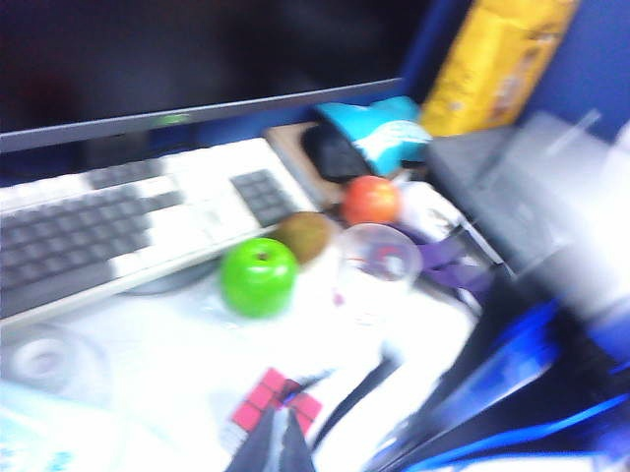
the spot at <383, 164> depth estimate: 26 inches
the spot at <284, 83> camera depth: 17 inches
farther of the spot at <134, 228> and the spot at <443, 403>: the spot at <134, 228>
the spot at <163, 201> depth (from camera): 19 inches
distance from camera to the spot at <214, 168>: 21 inches
